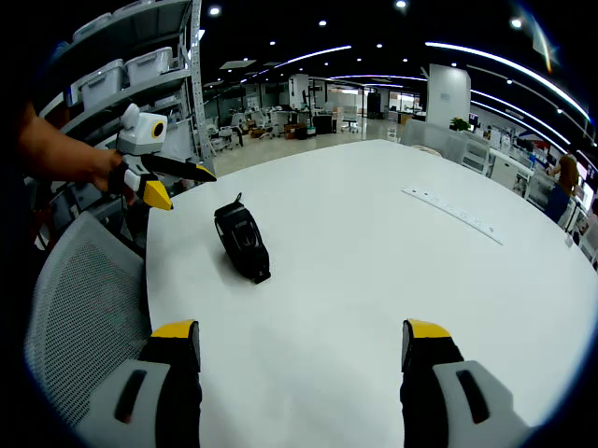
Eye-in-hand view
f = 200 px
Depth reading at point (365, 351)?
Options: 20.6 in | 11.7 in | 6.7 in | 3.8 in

6.7 in

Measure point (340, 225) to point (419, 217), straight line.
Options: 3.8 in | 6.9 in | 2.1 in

6.9 in

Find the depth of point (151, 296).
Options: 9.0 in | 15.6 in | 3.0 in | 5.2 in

9.0 in

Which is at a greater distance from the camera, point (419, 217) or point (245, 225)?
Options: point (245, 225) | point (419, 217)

point (419, 217)

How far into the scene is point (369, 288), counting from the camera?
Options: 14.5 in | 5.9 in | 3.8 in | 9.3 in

9.3 in

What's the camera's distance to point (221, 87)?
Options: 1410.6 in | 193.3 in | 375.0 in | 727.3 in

193.3 in

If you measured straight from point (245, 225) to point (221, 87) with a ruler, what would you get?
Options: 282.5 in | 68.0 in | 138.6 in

282.5 in

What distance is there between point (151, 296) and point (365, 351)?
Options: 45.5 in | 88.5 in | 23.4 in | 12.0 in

12.0 in

